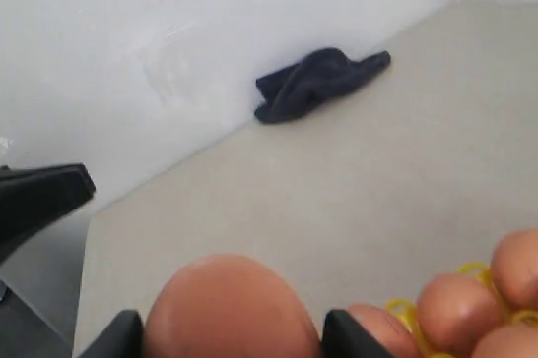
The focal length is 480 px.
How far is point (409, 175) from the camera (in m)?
0.47
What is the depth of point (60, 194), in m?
0.28
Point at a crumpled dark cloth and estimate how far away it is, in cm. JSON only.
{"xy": [316, 82], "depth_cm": 66.9}
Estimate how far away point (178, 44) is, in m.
0.69
